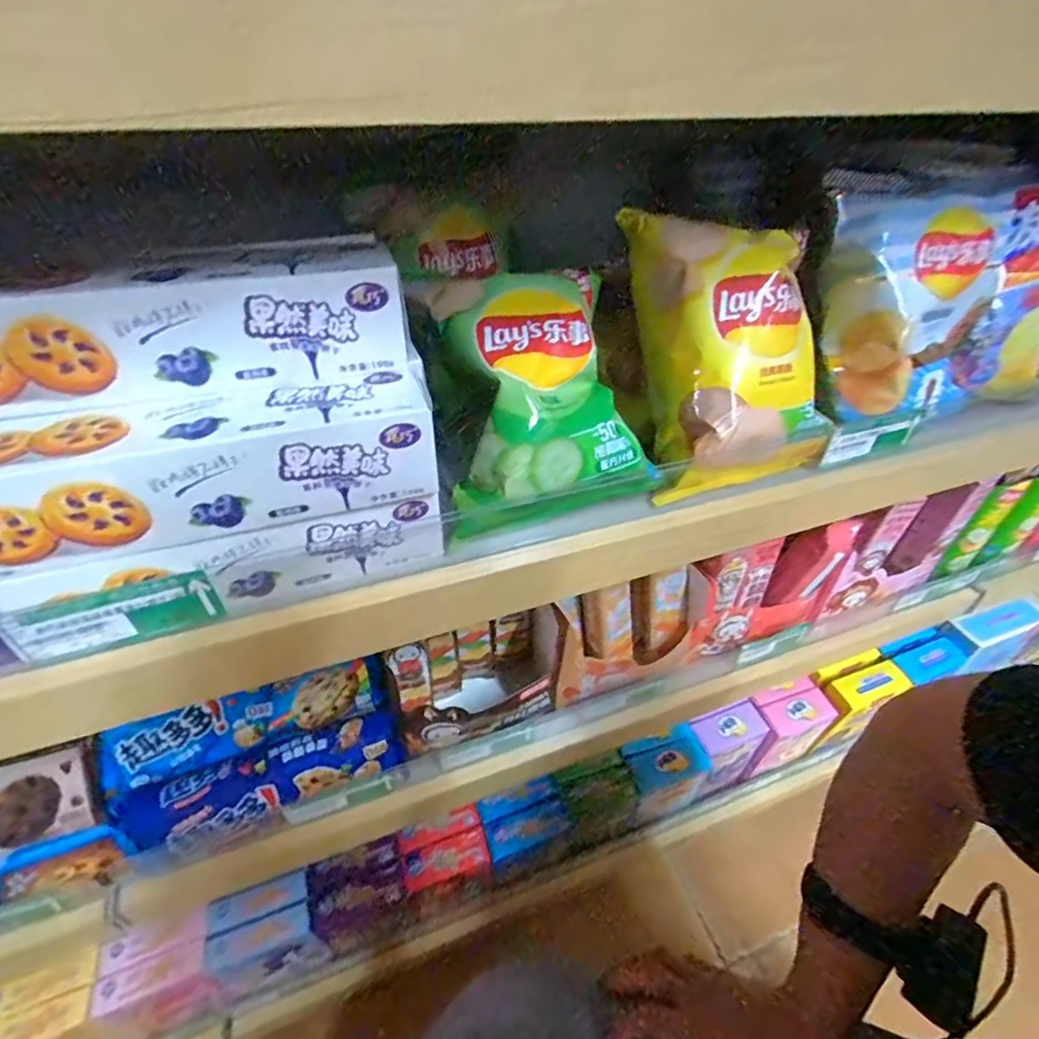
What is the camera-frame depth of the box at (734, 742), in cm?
73.6
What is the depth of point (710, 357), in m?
0.37
